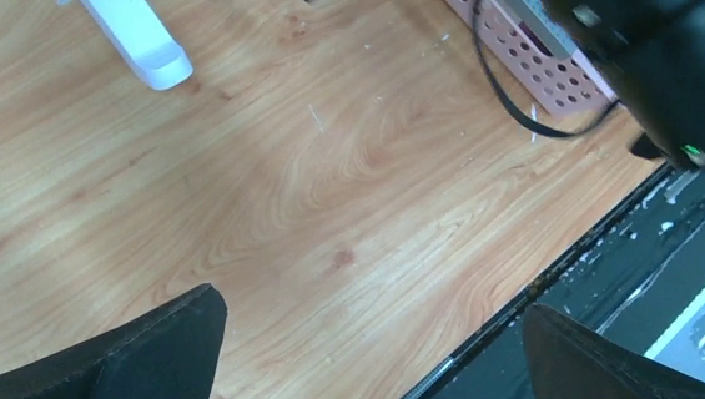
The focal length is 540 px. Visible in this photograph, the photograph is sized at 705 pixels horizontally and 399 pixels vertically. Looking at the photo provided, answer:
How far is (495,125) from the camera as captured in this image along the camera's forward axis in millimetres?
455

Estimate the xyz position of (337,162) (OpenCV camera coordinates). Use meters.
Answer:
(-0.011, -0.027, 0.404)

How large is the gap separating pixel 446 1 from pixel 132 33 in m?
0.243

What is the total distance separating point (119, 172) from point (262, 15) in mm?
148

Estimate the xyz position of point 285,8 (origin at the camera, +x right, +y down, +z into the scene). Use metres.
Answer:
(-0.048, -0.137, 0.401)

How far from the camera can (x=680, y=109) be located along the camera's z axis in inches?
6.17

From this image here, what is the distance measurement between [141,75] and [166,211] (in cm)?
8.7

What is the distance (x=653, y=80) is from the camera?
15.6cm

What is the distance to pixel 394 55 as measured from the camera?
1.406 ft

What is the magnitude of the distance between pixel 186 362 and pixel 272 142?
10.91 inches

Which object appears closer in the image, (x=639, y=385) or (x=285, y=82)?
(x=639, y=385)

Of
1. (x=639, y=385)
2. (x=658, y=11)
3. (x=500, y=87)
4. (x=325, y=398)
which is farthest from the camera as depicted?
(x=500, y=87)

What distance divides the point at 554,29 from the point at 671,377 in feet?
1.101

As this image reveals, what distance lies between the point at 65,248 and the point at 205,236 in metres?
0.084

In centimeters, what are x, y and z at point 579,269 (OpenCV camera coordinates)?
(20.5, 6.3, 47.4)

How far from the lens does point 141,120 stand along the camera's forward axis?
36.1cm

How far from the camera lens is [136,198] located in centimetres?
35.5

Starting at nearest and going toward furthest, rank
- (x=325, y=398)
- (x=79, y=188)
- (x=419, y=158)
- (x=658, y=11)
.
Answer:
(x=658, y=11) → (x=79, y=188) → (x=325, y=398) → (x=419, y=158)

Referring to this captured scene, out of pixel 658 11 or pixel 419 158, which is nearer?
pixel 658 11

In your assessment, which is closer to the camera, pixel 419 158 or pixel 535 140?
pixel 419 158

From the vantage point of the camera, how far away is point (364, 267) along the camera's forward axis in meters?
0.404

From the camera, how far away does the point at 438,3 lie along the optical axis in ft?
1.463

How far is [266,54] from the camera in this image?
1.290 ft
